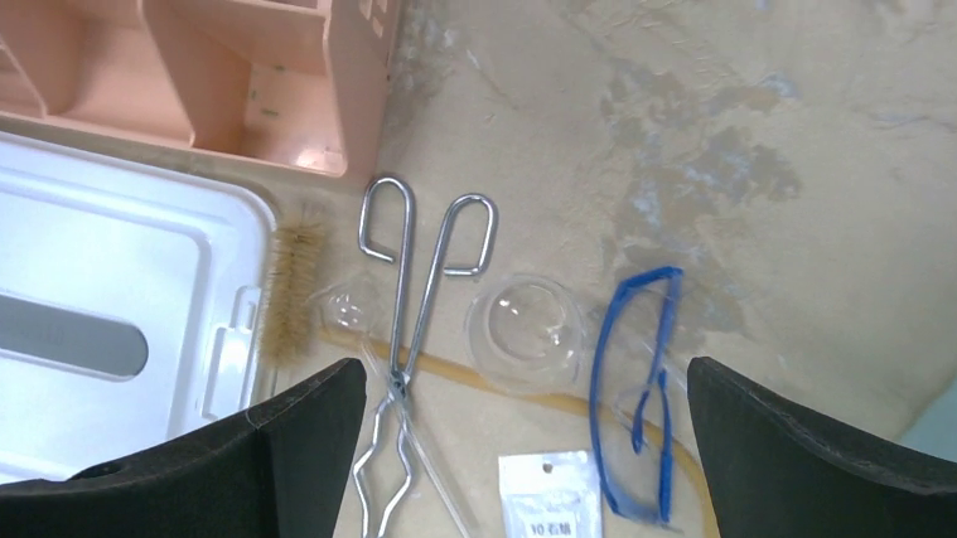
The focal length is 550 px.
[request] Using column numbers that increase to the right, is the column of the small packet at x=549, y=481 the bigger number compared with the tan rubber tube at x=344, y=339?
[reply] yes
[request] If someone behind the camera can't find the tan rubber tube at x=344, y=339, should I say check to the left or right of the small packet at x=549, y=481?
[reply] left
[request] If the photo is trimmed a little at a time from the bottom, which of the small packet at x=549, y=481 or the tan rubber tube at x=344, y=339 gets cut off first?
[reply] the small packet
